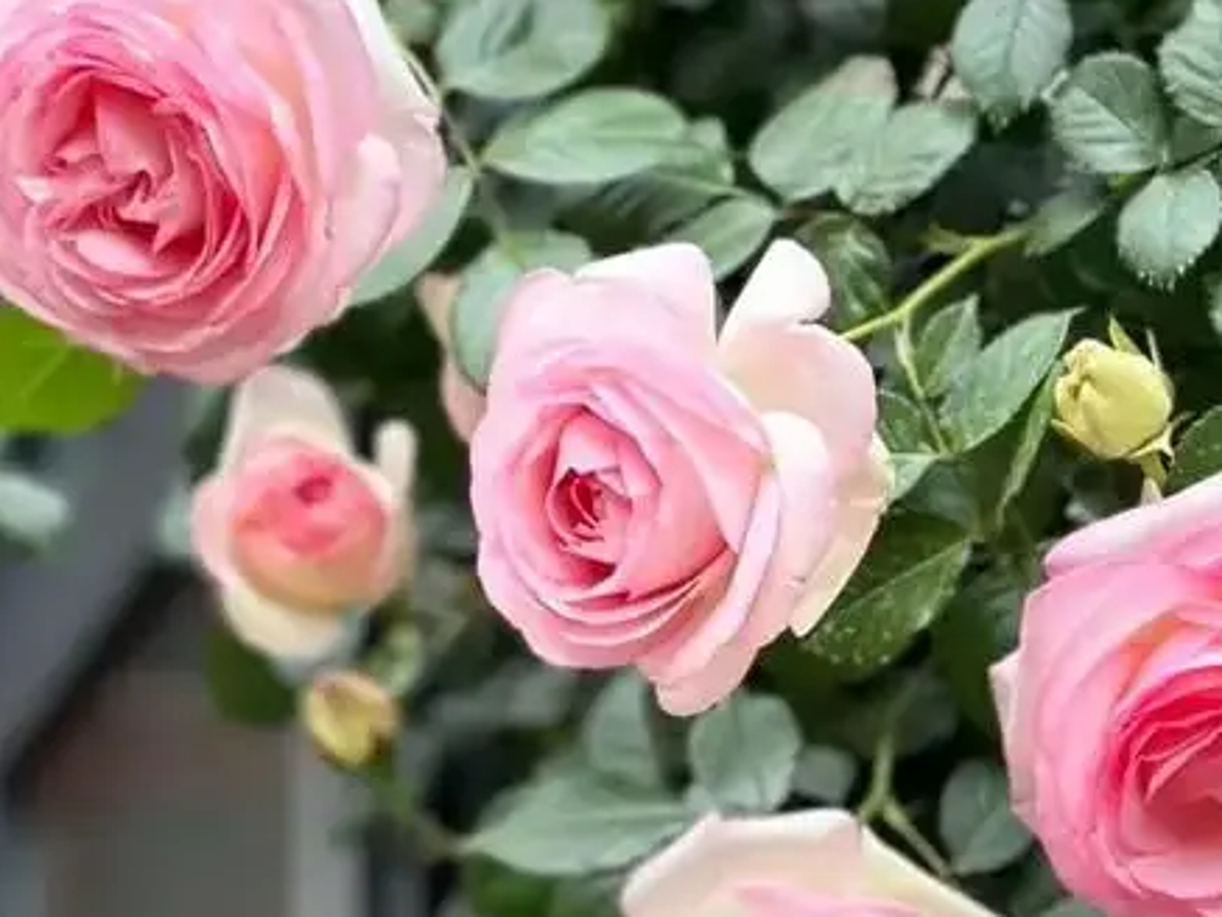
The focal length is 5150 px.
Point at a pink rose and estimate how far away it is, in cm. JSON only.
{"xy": [177, 132], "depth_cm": 100.4}
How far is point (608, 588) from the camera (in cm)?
96.6
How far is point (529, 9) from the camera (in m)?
1.163
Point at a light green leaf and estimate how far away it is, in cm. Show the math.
Pixel: (577, 826)
Endpoints: (471, 834), (692, 817)
Apparent span = sqrt((692 - 471)^2 + (834 - 817)^2) = 222 px
True span: about 4.9 cm
Depth = focal length * true span / apparent span = 5150 * 4.9 / 222 = 113.7 cm
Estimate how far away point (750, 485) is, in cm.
95.6
